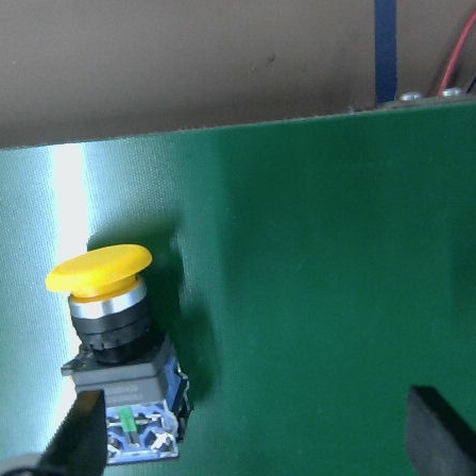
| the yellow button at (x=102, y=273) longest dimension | 3.8 centimeters. |
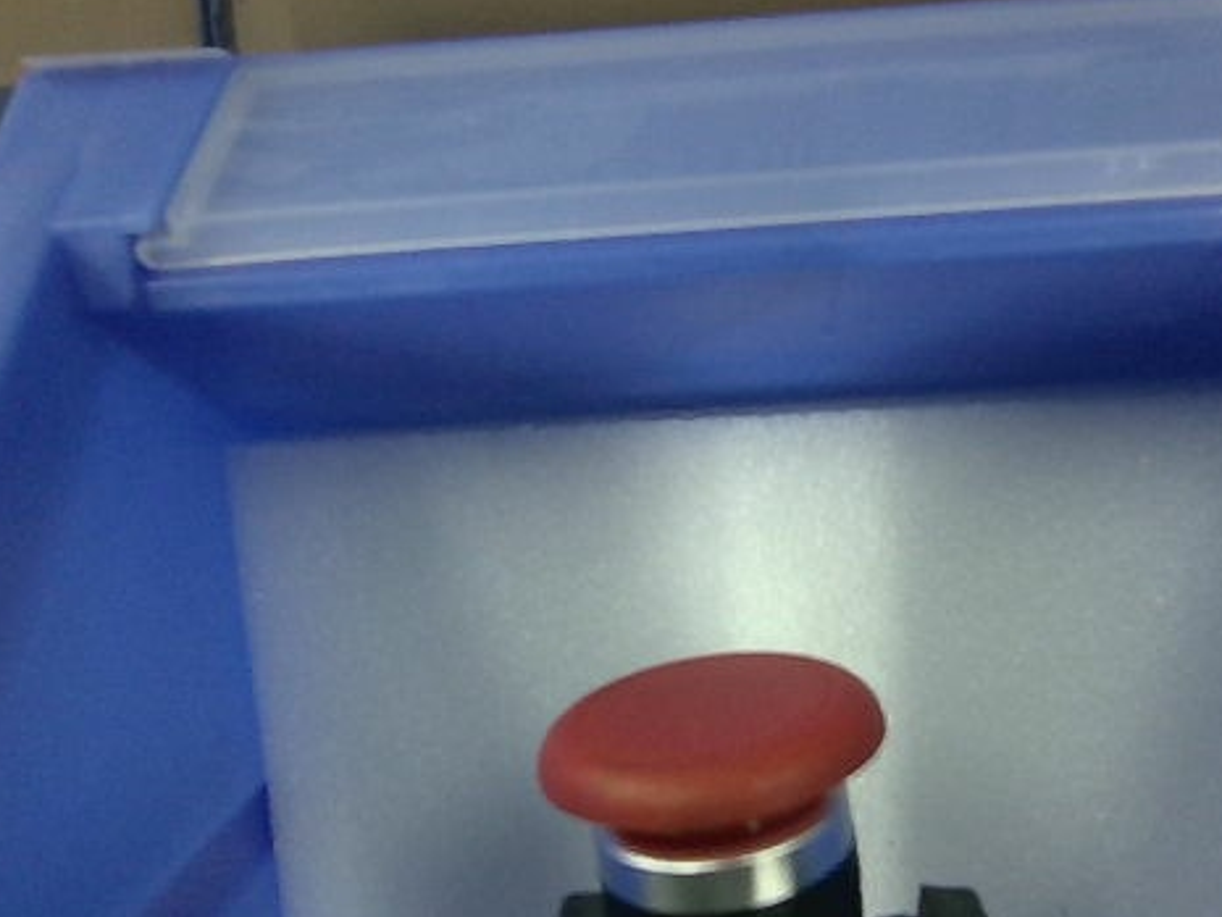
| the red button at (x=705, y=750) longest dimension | 4.2 centimeters. |
